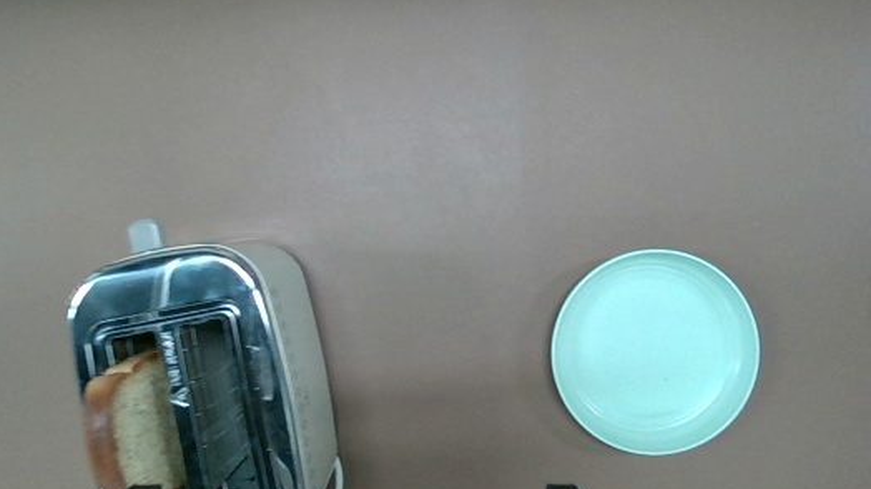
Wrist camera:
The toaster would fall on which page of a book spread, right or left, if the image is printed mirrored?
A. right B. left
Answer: A
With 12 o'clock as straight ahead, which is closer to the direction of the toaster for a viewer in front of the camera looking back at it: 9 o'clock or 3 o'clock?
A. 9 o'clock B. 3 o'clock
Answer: B
